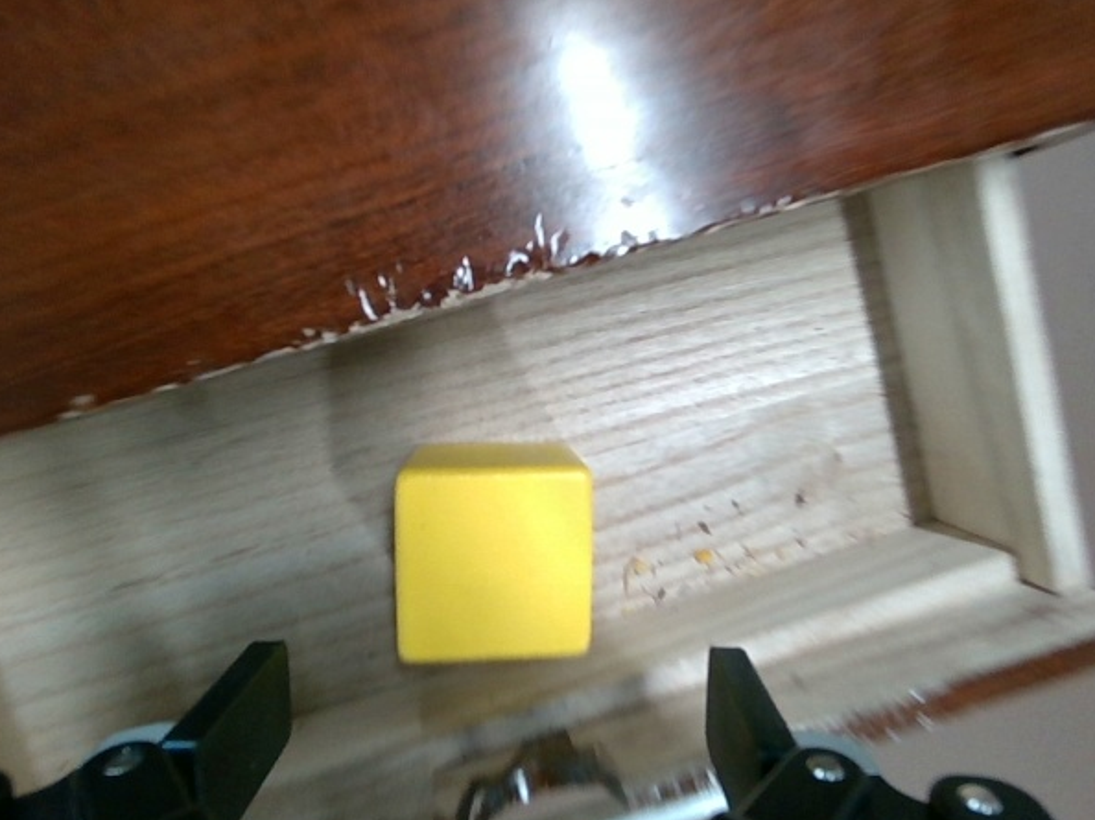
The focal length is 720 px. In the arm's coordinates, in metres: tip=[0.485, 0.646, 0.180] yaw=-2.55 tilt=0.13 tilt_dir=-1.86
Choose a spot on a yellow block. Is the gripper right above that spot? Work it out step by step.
Yellow block: pixel (494, 553)
Spot straight below the gripper: (502, 633)
Gap right in the image: about -0.002 m
Gap up in the image: about 0.022 m
Image right, in the arm's axes = (cos(yaw), sin(yaw)) = (cos(-2.55), sin(-2.55)) = (-0.830, -0.558)
Image up, in the arm's axes = (-sin(yaw), cos(yaw)) = (0.558, -0.830)
Move = gap right * image right + gap up * image up = -0.002 * (-0.830, -0.558) + 0.022 * (0.558, -0.830) = (0.014, -0.017) m
Target = tip + move = (0.485, 0.646) + (0.014, -0.017) = (0.499, 0.629) m
Distance to move = sqrt(0.014^2 + (-0.017)^2) = 0.022 m
Lined up (within 0.02 m)? 0.022 >= 0.02, so no
